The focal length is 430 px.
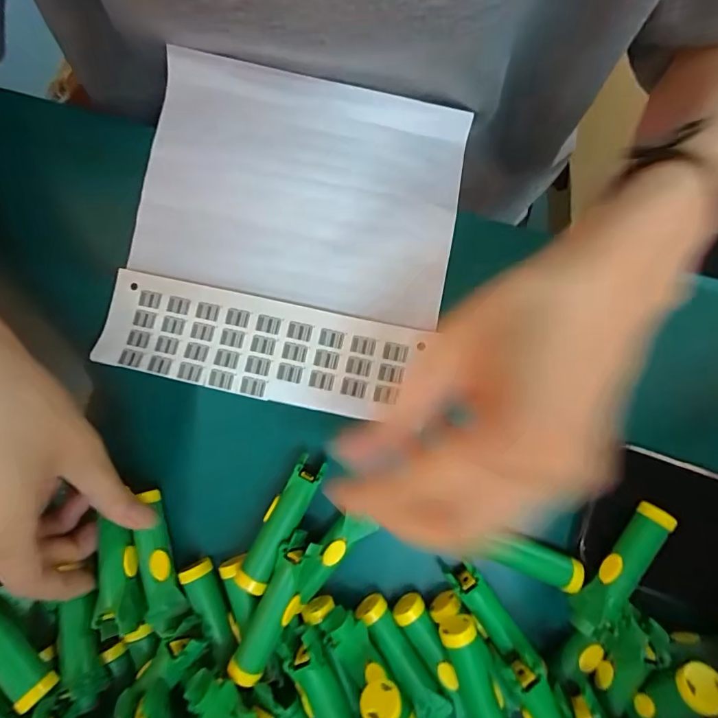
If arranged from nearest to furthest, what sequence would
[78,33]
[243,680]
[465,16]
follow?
[465,16] → [243,680] → [78,33]

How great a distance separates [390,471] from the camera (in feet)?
0.574

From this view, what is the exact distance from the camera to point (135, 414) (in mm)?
283

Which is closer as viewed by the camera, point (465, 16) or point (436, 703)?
point (465, 16)

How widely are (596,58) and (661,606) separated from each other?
335mm

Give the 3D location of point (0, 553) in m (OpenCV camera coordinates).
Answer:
(-0.167, 0.091, 0.202)

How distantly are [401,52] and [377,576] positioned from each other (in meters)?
0.305

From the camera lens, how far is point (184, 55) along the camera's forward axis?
291 mm

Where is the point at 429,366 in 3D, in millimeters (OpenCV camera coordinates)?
(41, 4, 253)

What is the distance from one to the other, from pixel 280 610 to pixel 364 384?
13.5 centimetres

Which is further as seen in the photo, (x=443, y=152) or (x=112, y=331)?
(x=443, y=152)

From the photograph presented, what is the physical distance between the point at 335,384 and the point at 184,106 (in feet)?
0.719

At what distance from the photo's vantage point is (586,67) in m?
0.252

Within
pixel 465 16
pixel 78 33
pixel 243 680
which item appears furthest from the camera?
pixel 78 33

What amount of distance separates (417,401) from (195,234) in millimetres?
185

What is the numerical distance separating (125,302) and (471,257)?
0.741 feet

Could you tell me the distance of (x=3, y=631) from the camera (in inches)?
9.11

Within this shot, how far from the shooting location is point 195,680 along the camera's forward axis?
23.3 cm

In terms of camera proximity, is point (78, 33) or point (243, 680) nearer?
point (243, 680)

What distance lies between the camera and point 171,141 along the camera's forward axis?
297 mm

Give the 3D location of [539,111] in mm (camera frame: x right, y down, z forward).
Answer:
(133, -182, 319)

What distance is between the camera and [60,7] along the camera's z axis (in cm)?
25.2

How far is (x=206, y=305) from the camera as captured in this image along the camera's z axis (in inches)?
10.69
